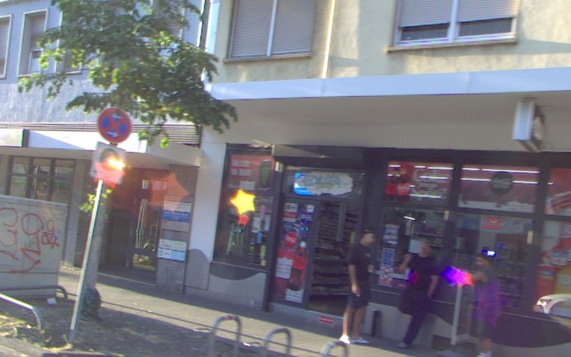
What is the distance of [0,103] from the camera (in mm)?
17831

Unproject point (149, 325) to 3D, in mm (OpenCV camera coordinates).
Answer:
(-2047, 2128, 8522)

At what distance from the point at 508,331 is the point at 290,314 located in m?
4.17

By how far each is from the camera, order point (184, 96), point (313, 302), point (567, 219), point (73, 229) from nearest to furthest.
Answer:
point (184, 96)
point (567, 219)
point (313, 302)
point (73, 229)

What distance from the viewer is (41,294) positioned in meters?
10.0

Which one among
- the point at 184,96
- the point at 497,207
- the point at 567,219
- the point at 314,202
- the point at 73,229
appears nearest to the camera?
the point at 184,96

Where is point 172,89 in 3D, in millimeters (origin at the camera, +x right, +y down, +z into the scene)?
(-1432, -1070, 7603)

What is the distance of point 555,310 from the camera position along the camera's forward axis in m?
8.24

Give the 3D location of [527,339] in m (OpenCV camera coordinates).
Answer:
(3.71, 2.36, 8.27)

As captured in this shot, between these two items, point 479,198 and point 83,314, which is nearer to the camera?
point 83,314

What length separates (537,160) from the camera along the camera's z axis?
28.4 feet

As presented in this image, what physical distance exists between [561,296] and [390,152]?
370 cm

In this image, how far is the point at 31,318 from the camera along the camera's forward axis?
25.0 ft

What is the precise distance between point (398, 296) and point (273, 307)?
108 inches

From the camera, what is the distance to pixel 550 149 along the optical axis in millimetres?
8571

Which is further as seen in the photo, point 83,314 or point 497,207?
point 497,207

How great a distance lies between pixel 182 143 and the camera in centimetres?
1314

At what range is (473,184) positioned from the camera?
362 inches

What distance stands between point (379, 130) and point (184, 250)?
5.15 metres

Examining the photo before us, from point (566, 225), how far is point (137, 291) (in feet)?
28.3

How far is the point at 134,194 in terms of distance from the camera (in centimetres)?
1528

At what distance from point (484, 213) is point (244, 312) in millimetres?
4865

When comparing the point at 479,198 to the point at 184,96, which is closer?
the point at 184,96
